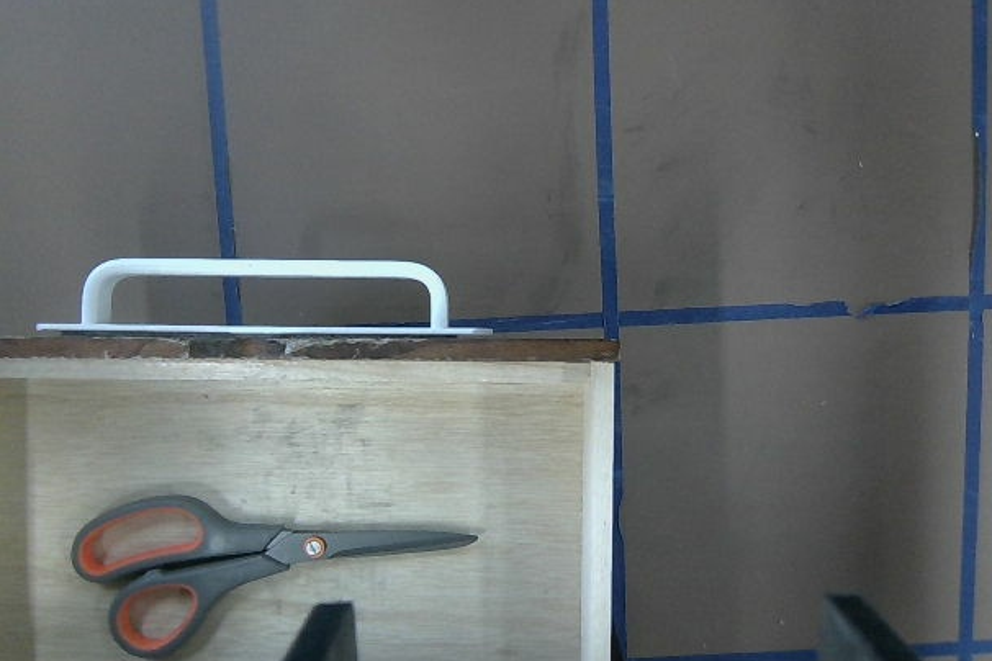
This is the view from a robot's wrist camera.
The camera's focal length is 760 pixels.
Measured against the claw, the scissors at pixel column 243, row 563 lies left.
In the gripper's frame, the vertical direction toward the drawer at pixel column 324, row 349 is up.
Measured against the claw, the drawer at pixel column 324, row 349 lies left.
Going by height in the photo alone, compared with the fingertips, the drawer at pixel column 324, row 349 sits higher.
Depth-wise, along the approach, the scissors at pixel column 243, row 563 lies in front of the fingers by 21 cm.
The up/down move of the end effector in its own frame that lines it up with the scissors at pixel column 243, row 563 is 8 cm down.
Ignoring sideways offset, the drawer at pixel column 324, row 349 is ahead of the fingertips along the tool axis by 16 cm.
